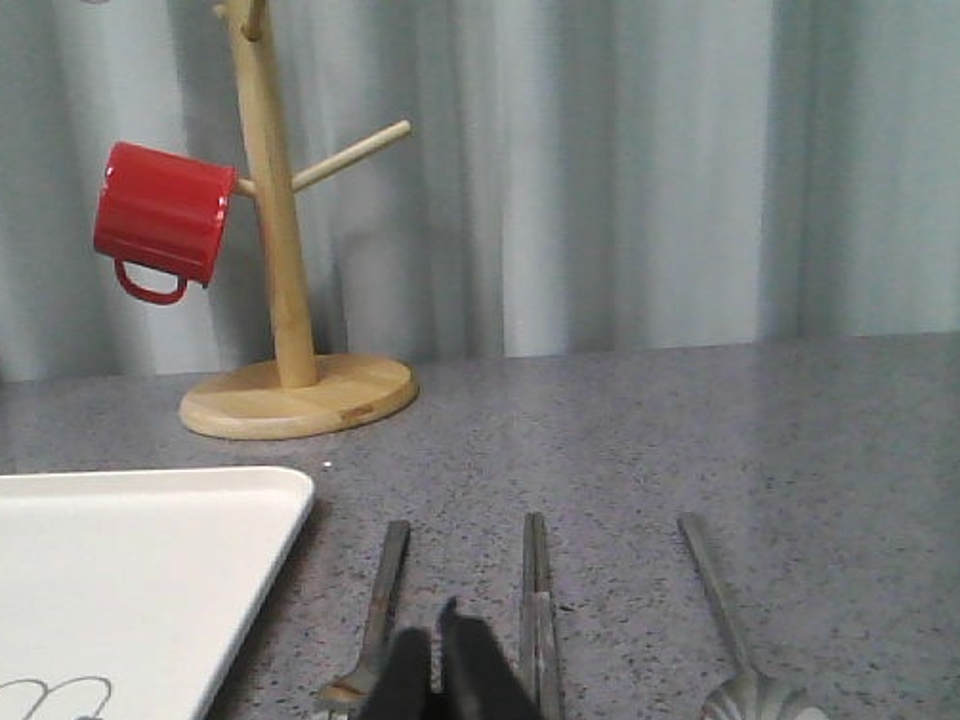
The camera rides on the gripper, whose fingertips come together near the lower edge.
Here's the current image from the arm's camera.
- how far forward must the claw go to be level with the fork at (x=371, y=642)
Options: 99.6 centimeters | 17.8 centimeters | 31.6 centimeters | 56.1 centimeters
- 17.8 centimeters
- The fork at (x=371, y=642) sideways from the fingers: how far?
Options: left 2.3 centimeters | right 2.3 centimeters
- left 2.3 centimeters
